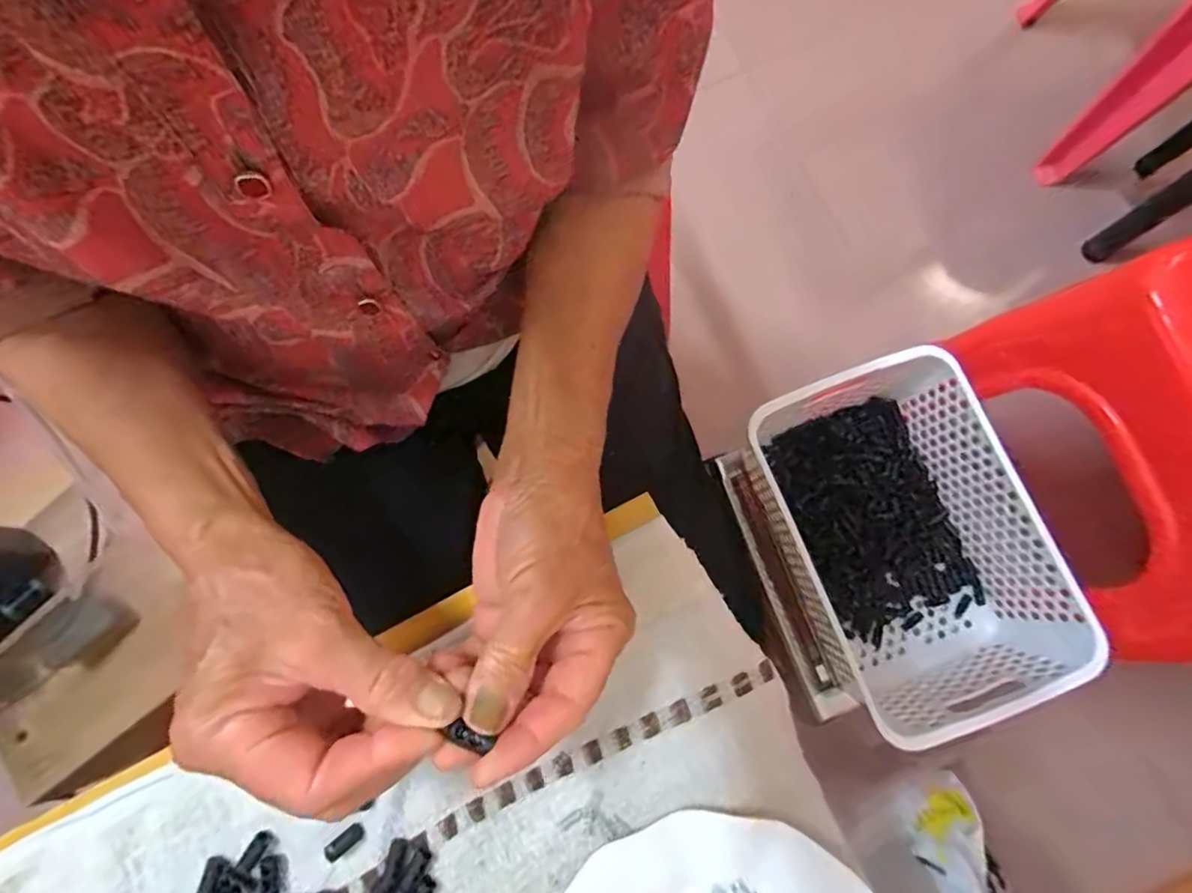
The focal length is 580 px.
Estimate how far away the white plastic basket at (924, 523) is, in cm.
55.5
